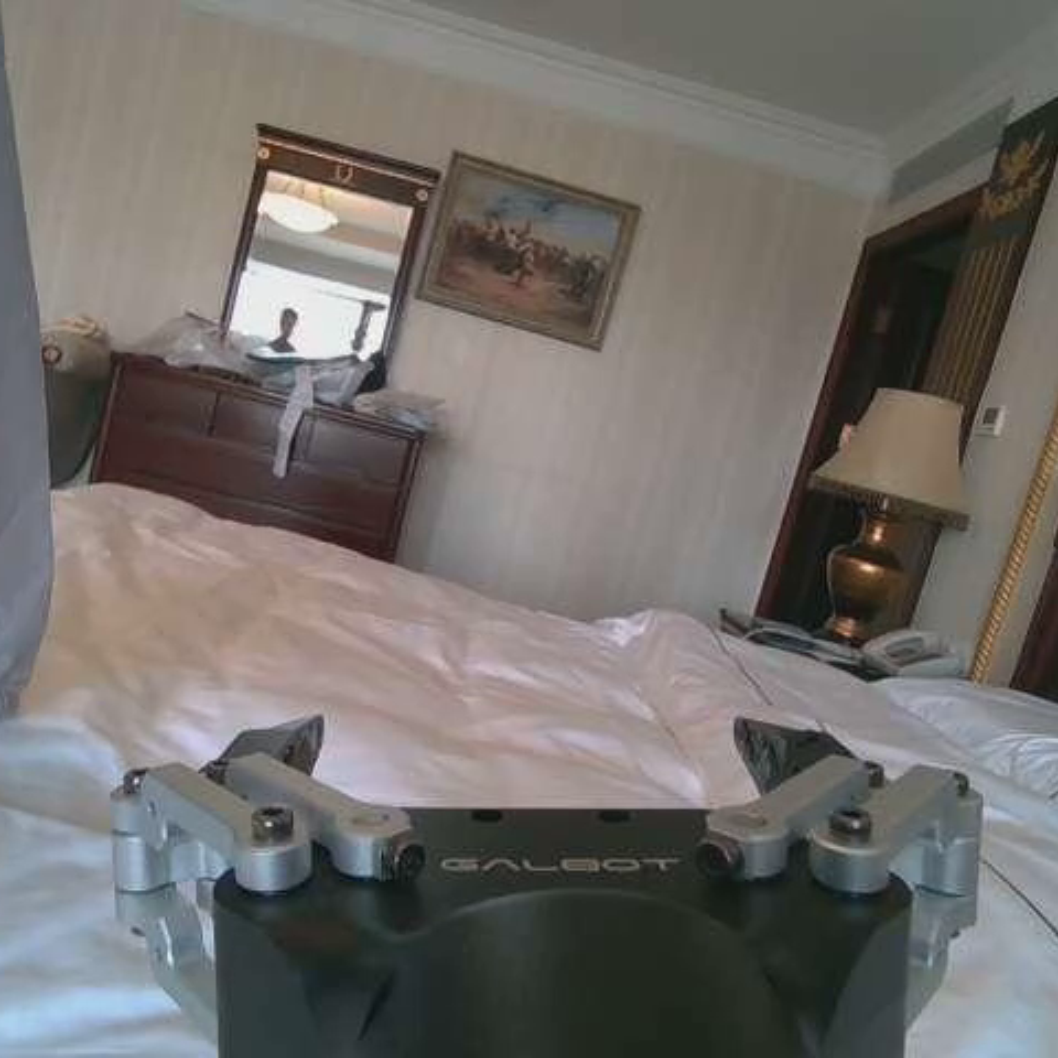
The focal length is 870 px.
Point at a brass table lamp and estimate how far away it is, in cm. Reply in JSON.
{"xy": [898, 463], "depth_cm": 230.9}
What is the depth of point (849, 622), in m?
2.473
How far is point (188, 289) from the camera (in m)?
3.596
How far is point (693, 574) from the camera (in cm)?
382.0
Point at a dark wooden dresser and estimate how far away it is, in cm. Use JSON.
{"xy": [186, 435], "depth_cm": 317.9}
